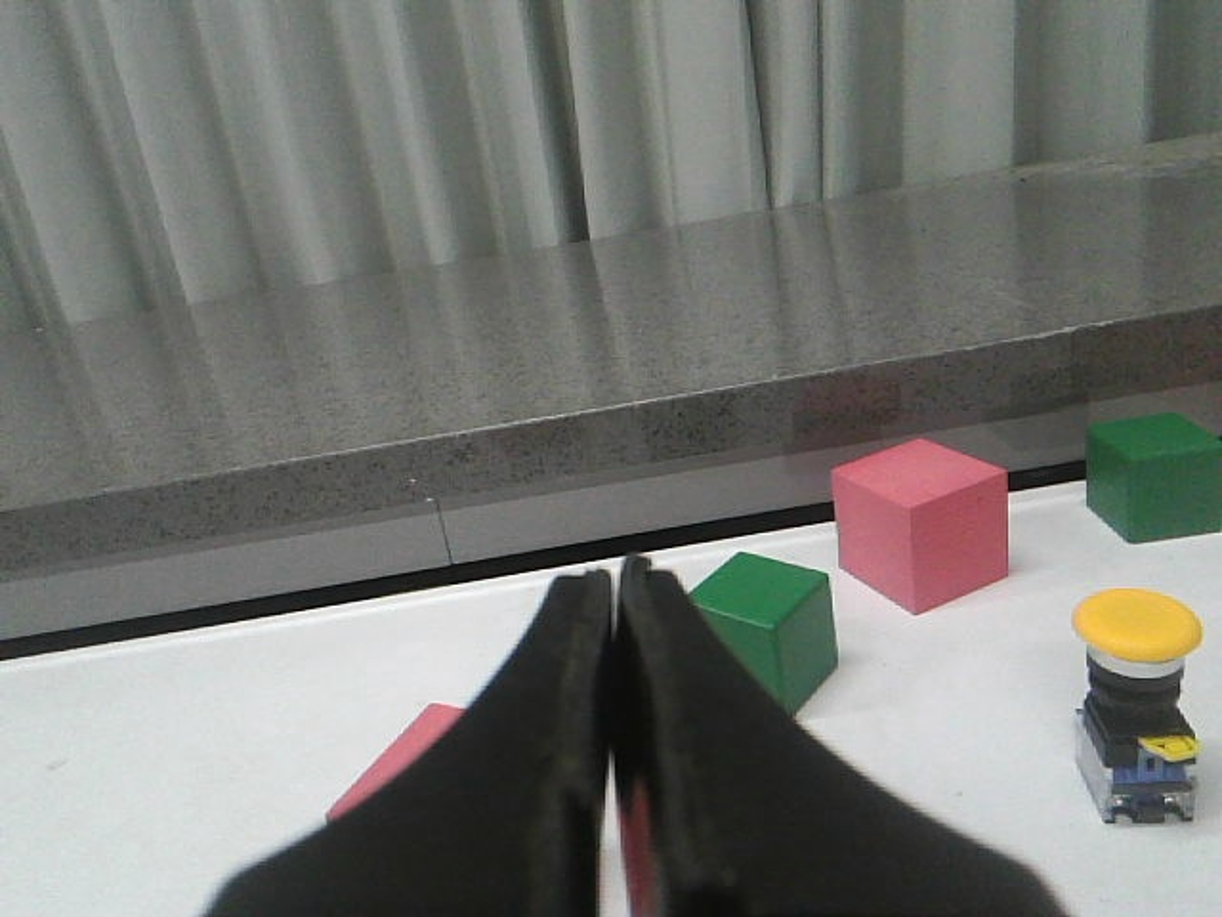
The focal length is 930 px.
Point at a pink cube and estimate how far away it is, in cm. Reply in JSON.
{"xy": [923, 524], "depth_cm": 45.2}
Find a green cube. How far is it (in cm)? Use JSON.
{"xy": [766, 606], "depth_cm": 40.5}
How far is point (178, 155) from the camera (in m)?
1.101
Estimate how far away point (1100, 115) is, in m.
1.159
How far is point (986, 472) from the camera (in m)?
0.466
